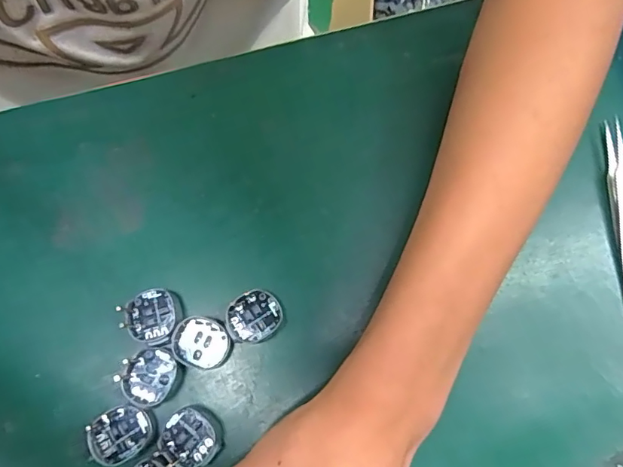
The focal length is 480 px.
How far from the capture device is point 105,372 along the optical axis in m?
0.249

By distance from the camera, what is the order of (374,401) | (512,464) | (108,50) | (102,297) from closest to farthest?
1. (374,401)
2. (512,464)
3. (102,297)
4. (108,50)

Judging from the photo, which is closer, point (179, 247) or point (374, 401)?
point (374, 401)

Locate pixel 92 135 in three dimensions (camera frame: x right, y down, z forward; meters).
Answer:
(-0.125, -0.056, 0.276)

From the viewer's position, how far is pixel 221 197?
10.60 inches

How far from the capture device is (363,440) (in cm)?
19.1

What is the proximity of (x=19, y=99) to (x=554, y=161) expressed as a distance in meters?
0.332

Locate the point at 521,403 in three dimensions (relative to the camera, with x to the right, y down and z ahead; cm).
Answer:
(10.4, 8.4, 23.4)

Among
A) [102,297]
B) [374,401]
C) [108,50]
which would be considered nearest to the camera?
[374,401]

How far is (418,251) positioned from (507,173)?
5.2cm

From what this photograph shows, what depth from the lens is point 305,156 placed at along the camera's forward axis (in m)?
0.270

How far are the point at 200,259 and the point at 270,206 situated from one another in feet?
0.156

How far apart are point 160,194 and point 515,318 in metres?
0.204

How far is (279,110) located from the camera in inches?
11.05

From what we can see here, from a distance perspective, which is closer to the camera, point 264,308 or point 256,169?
point 264,308

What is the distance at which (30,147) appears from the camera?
0.276 meters

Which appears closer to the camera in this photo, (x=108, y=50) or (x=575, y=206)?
(x=575, y=206)

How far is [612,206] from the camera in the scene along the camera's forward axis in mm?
261

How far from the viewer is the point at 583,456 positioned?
0.226 m

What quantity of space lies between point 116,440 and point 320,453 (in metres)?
0.109

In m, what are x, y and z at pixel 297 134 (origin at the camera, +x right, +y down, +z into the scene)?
(-0.008, -0.057, 0.275)

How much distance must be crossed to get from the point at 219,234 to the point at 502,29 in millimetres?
179

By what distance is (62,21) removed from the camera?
0.274 meters
